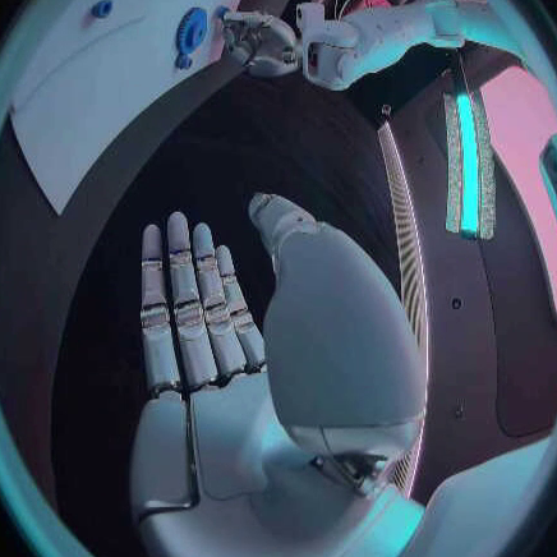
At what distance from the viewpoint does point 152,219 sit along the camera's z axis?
228mm

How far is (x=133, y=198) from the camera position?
21.1cm

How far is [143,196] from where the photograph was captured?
0.22 m

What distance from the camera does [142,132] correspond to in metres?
0.17

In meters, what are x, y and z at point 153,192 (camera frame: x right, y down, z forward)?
(-0.212, -0.115, 0.233)

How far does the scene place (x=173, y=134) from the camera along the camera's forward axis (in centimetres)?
26.1

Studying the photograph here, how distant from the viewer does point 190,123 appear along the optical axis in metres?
0.29

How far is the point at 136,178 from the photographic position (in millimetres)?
214

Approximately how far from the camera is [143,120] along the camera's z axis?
0.16 metres

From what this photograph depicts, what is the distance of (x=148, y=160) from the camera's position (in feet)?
0.75
